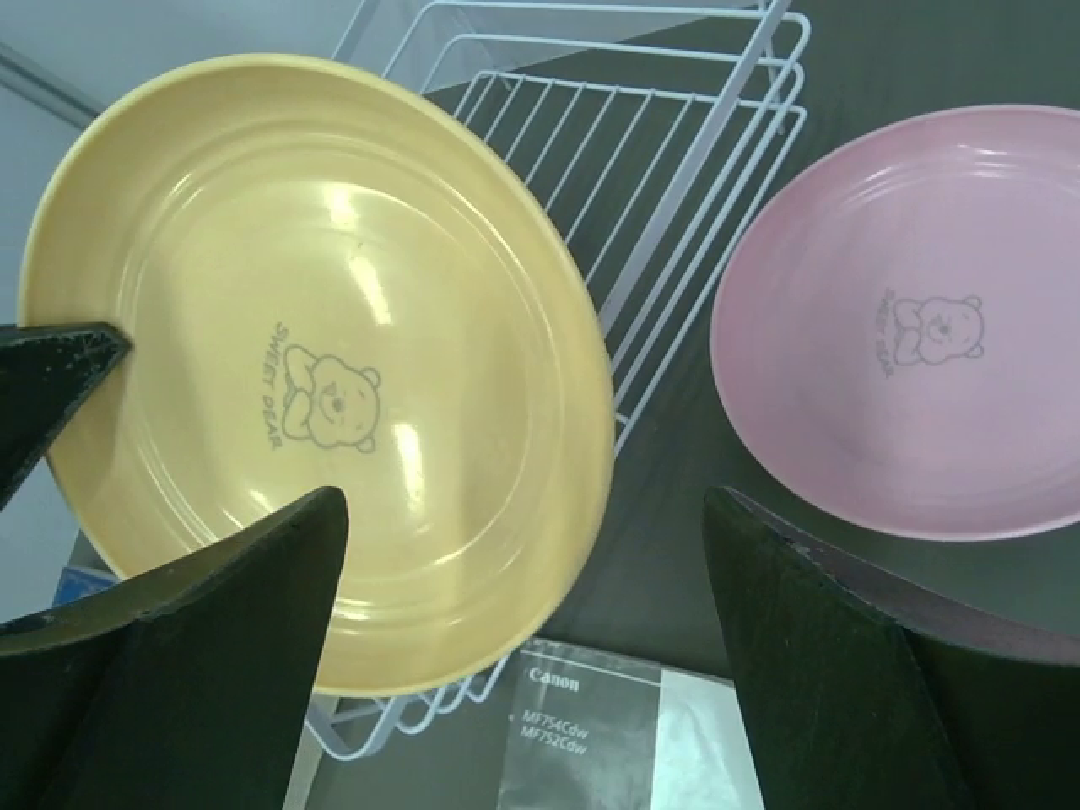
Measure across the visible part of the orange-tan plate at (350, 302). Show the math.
Actual size ≈ 19.1 cm
Opposite edges: (40, 202), (598, 526)
Apparent size = √((598 - 40)² + (526 - 202)²) = 645 px
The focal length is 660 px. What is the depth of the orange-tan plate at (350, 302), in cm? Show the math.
Distance = focal length · actual size / apparent size = 660 · 19.1 / 645 = 19.5 cm
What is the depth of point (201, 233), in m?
0.212
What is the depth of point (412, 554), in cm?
22.1
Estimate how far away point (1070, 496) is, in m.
0.249
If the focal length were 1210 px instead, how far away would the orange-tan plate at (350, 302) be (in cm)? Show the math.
Distance = focal length · actual size / apparent size = 1210 · 19.1 / 645 = 35.8 cm
